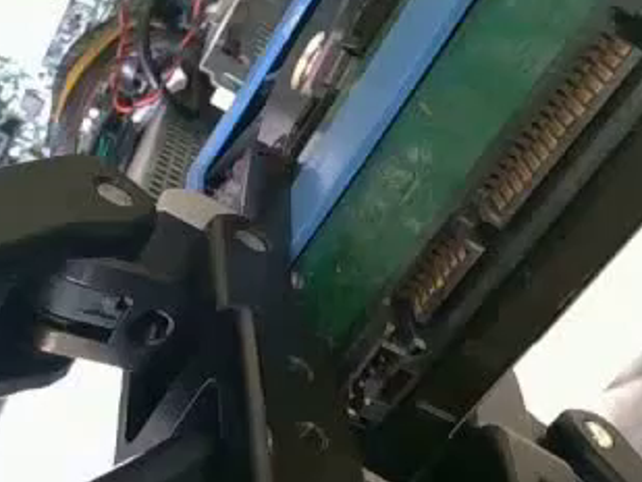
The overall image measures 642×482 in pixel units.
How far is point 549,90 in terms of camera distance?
0.099m

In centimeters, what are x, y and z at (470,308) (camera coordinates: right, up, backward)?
(1.9, -0.9, -10.8)

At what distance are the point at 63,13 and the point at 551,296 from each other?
14.50 inches

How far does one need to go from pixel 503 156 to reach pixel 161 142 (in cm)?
28.4

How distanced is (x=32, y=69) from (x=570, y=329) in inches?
14.52

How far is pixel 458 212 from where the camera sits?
10.7cm

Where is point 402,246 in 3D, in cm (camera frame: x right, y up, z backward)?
(1.1, -0.1, -11.4)

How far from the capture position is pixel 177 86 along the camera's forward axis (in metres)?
0.376

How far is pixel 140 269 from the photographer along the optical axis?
10.6cm

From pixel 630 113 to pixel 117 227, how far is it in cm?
6.3

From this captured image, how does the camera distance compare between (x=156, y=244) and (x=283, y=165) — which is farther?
(x=283, y=165)

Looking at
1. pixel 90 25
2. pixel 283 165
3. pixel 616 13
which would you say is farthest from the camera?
pixel 90 25

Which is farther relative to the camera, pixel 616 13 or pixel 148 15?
pixel 148 15

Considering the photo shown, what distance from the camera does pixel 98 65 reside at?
1.207ft

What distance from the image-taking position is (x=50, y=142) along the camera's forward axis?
38.1cm

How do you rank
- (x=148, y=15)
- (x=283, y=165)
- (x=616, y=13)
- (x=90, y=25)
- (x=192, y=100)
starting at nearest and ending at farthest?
(x=616, y=13), (x=283, y=165), (x=148, y=15), (x=192, y=100), (x=90, y=25)

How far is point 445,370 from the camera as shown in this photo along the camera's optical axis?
0.365 ft

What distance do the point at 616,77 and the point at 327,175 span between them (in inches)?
2.07

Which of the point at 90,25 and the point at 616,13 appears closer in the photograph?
the point at 616,13

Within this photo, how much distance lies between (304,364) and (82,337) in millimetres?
34

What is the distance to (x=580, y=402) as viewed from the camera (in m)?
0.580

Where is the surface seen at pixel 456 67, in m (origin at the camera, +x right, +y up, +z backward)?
(0.019, 0.025, -0.118)

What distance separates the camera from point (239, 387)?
84 mm
